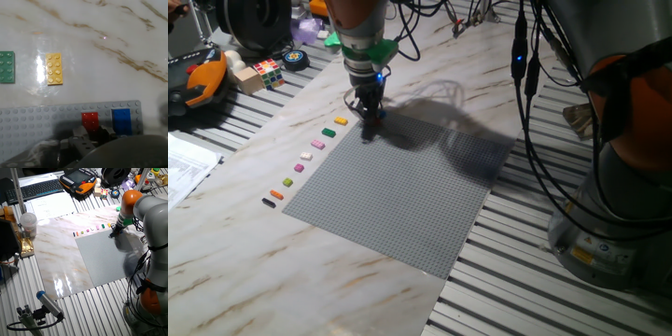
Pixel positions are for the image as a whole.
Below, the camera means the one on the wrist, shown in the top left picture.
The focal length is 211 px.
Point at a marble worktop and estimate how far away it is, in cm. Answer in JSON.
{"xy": [99, 28], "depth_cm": 22.8}
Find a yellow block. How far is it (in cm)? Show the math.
Position in the image: (54, 68)
Edge pixels: (53, 53), (55, 84)
Apparent size = sqrt((55 - 53)^2 + (84 - 53)^2) = 31 px
Physical size ≈ 3.2 cm
Distance from the camera = focal length * physical size / apparent size = 211 * 3.2 / 31 = 21.8 cm
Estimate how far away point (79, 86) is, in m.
0.22
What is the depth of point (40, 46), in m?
0.23
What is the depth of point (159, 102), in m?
0.23
